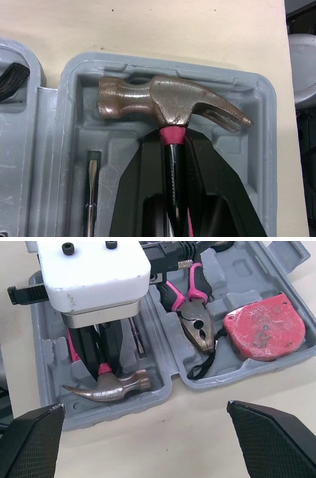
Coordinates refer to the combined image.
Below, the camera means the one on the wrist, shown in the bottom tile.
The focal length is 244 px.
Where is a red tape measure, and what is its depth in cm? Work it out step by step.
Pixel: (264, 321)
Opposite edges: (232, 343), (300, 317)
Apparent span = √((300 - 232)² + (343 - 317)²) = 73 px
Physical span ≈ 6.0 cm
Depth = focal length · physical span / apparent span = 244 · 6.0 / 73 = 20.1 cm
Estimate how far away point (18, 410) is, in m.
0.25
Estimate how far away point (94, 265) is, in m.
0.10
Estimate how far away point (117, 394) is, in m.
0.21
